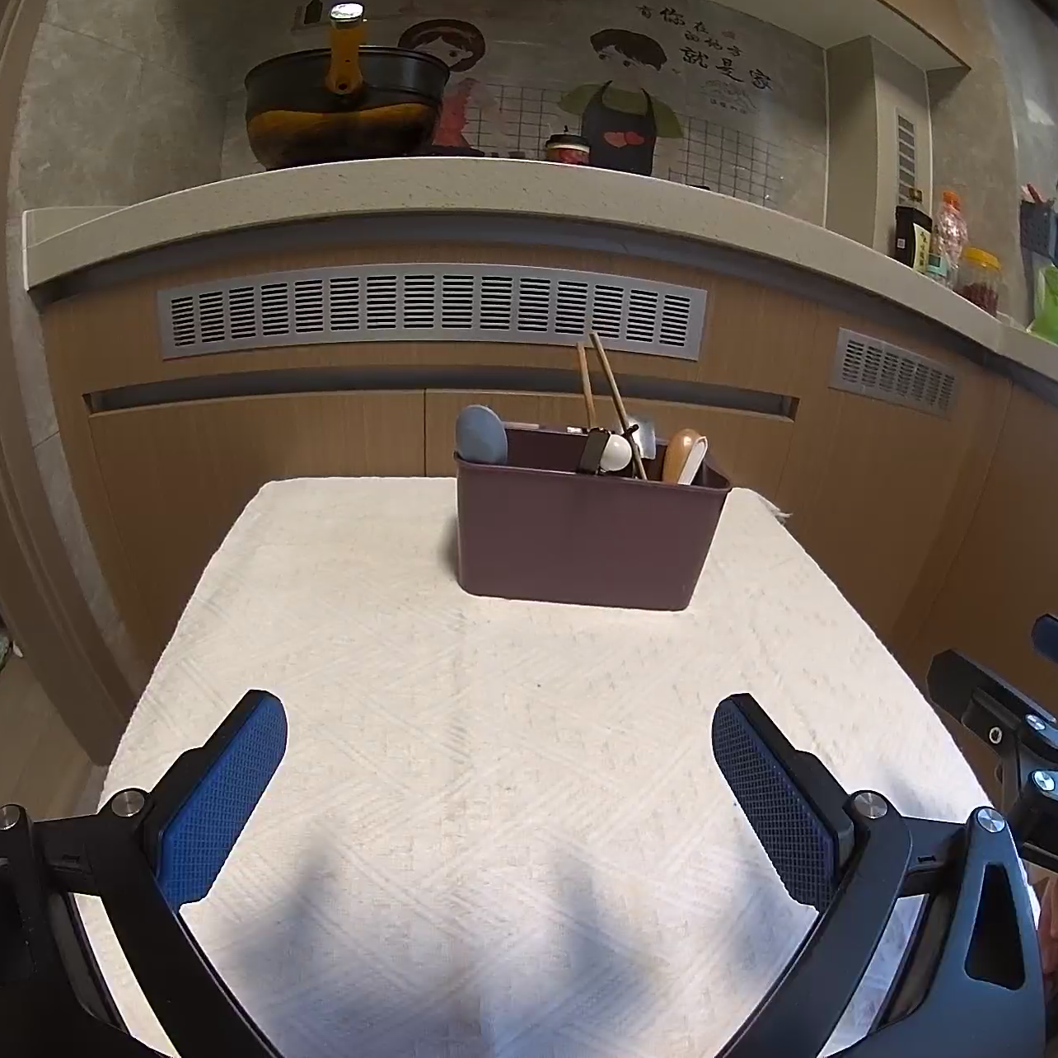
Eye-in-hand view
Operator: Looking from the camera, where would a wedge on the tan spoon @ (679,455) stop it from drifting sideways into the blue-grey spoon @ (483,435), left or right?
Robot: left
Operator: If this image had been mistakenly mirrored left-to-right, on which side of the tan spoon @ (679,455) would the blue-grey spoon @ (483,435) appear, left or right?
Robot: right
